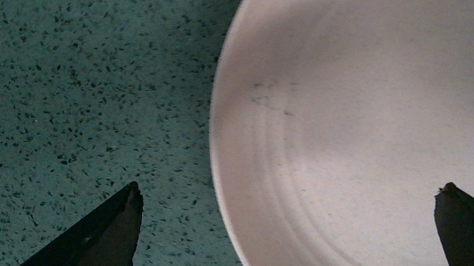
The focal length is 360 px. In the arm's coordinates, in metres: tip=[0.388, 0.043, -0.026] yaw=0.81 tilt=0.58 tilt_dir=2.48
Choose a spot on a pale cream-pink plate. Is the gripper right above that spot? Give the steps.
Pale cream-pink plate: pixel (378, 80)
Where the gripper would land: (280, 175)
Error right in the image ≈ 0.044 m
Error up in the image ≈ 0.044 m
Image right, in the arm's axes = (cos(yaw), sin(yaw)) = (cos(0.81), sin(0.81)) = (0.689, 0.724)
Image up, in the arm's axes = (-sin(yaw), cos(yaw)) = (-0.724, 0.689)
Move = error right × image right + error up × image up = 0.044 × (0.689, 0.724) + 0.044 × (-0.724, 0.689) = (-0.002, 0.062) m
New position = tip + move = (0.388, 0.043) + (-0.002, 0.062) = (0.386, 0.105) m
Length of the move = √((-0.002)² + 0.062²) = 0.062 m
Lined up (within 0.02 m)? 0.062 ≥ 0.02, so no
